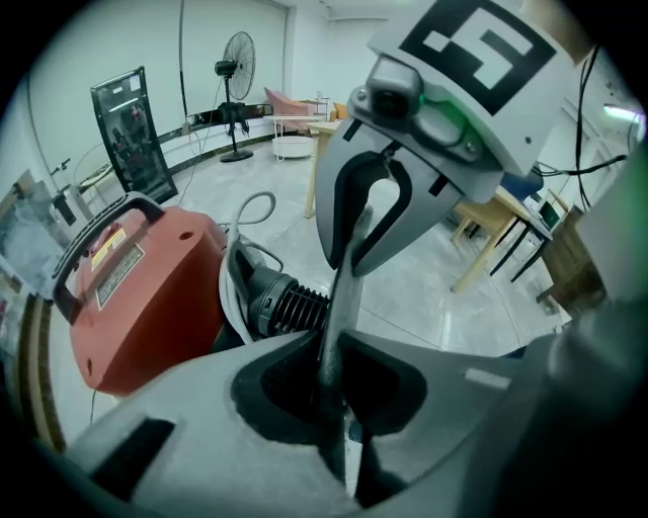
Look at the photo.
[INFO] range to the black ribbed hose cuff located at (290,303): 116 millimetres
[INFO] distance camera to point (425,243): 797 millimetres
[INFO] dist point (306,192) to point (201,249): 1022 millimetres
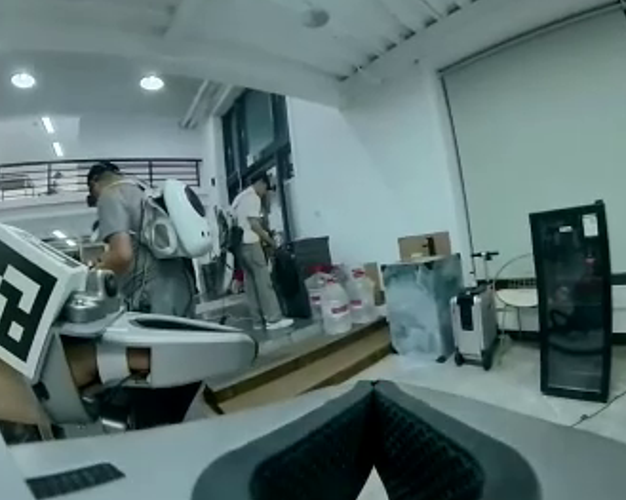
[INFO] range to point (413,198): 2620 millimetres
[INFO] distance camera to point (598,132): 1363 millimetres
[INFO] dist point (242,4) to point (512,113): 2343 millimetres
